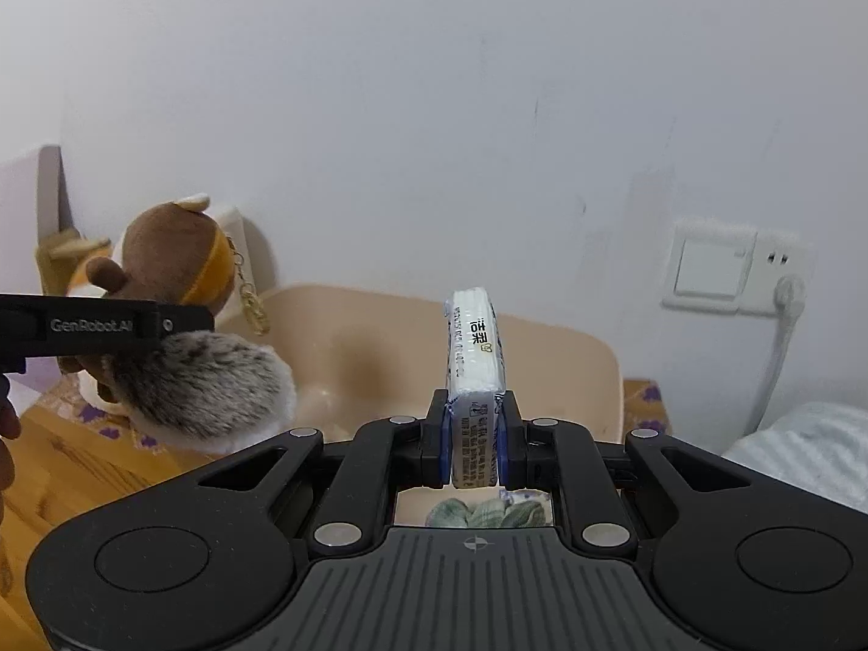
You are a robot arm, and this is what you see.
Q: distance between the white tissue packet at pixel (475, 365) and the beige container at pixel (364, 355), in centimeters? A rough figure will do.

about 30 centimetres

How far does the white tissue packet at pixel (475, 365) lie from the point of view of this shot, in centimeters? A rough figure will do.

about 12 centimetres

